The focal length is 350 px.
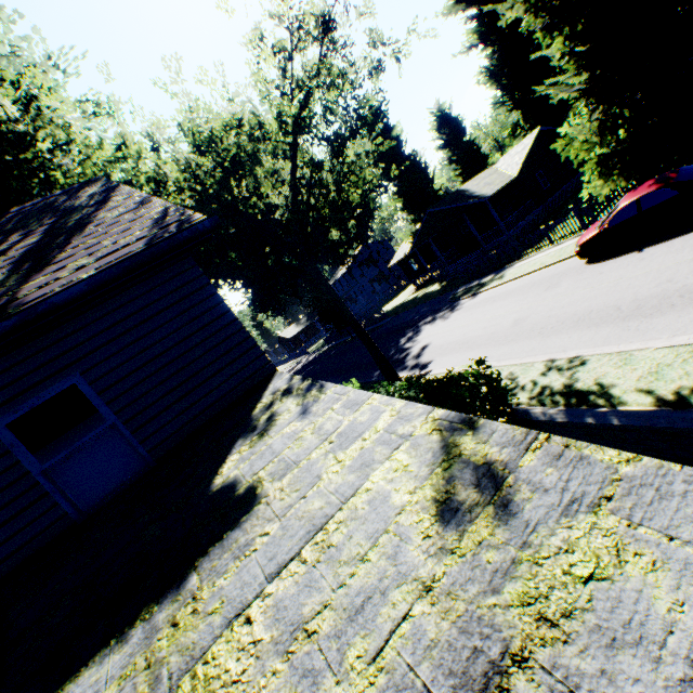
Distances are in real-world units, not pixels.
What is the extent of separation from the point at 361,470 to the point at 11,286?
221 inches

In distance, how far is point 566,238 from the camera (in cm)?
1950

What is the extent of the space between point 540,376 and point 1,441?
1051 centimetres

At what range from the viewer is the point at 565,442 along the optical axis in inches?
65.9

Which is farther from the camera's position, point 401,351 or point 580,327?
point 401,351

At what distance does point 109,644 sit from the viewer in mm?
2135

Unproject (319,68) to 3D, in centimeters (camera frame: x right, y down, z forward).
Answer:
(-93, -979, 1221)

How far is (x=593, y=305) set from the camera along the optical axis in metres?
10.9

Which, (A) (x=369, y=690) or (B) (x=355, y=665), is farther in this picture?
(B) (x=355, y=665)

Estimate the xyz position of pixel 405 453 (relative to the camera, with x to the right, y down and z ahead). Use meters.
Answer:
(0.38, 0.68, 2.22)

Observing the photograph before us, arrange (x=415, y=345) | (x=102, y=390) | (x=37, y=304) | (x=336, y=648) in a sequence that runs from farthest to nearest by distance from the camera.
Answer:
1. (x=415, y=345)
2. (x=102, y=390)
3. (x=37, y=304)
4. (x=336, y=648)

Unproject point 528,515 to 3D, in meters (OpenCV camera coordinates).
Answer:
(0.77, 0.72, 1.46)

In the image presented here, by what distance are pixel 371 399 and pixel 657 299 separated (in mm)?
9981

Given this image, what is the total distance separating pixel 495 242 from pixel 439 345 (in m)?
16.7

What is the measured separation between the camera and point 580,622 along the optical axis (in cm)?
109

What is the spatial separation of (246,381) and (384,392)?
5.71m

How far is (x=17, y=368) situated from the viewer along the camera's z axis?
4266 millimetres

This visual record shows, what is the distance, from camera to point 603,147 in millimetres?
15203

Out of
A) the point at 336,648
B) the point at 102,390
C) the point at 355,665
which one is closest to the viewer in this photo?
the point at 355,665

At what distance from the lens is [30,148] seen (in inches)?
412

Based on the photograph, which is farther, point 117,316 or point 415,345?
point 415,345

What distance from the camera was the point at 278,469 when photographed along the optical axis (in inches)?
113

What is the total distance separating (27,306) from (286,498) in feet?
13.6
